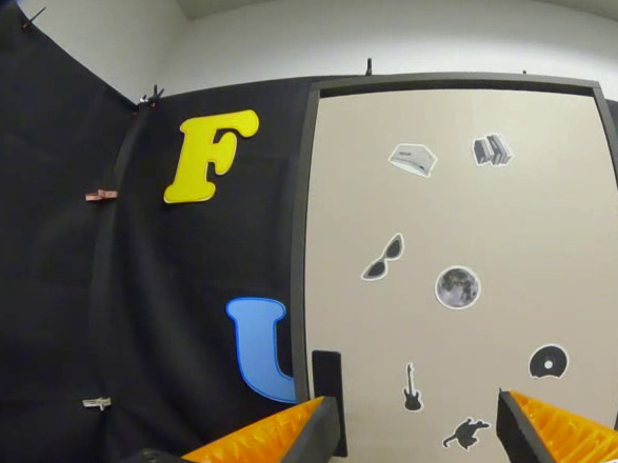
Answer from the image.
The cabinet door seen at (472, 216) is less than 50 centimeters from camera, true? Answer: Yes
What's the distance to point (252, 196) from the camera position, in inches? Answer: 36.1 inches
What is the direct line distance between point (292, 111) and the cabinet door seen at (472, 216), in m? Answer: 0.791 meters
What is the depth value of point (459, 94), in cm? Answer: 34.6 centimeters
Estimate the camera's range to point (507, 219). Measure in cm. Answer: 29.2 centimeters
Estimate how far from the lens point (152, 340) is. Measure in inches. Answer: 36.3 inches
